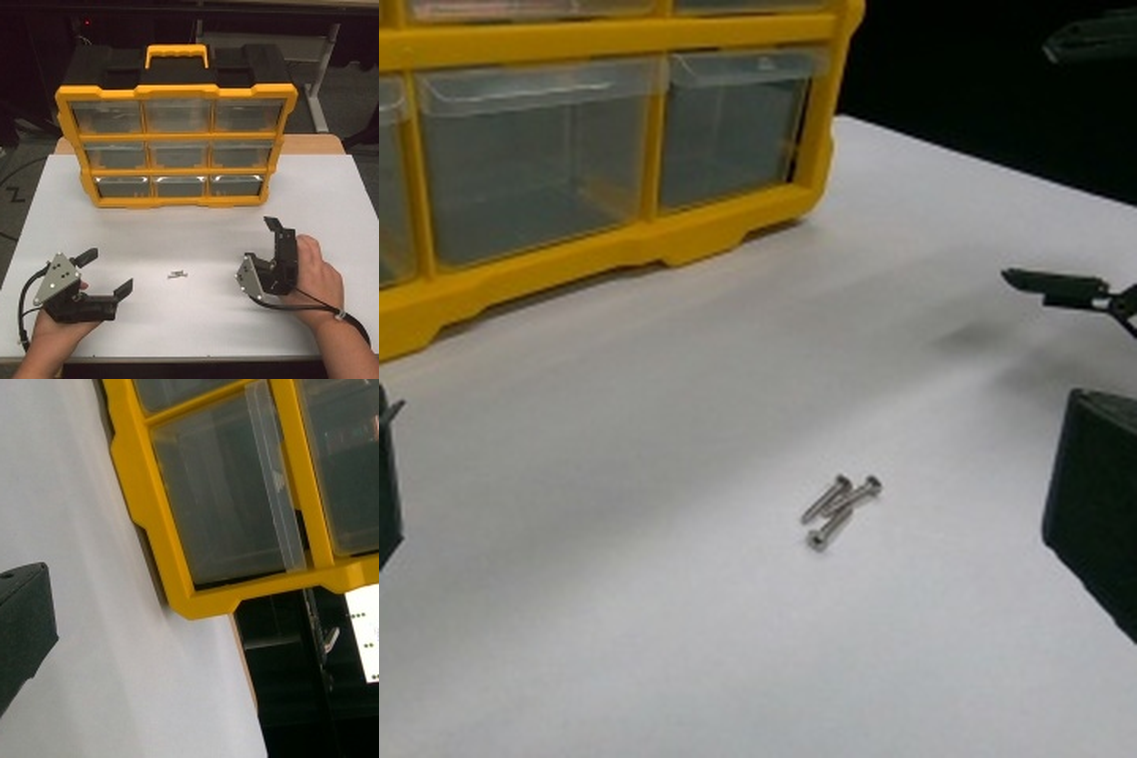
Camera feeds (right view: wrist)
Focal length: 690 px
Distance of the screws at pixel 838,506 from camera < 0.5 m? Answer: yes
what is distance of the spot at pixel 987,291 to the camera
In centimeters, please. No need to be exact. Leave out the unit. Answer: 41
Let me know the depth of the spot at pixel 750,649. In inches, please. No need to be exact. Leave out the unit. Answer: 7
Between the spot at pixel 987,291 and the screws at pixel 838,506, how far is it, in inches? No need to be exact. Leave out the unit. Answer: 9
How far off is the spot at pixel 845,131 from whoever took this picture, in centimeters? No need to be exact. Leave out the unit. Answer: 66
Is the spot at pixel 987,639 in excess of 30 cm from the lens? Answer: no
